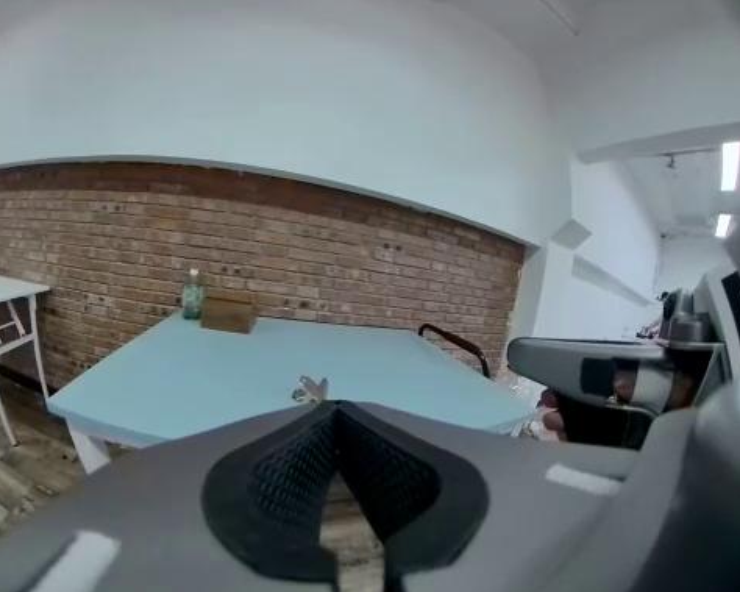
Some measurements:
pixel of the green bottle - (191,297)
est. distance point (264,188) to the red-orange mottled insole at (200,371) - no red-orange mottled insole in view
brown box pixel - (228,313)
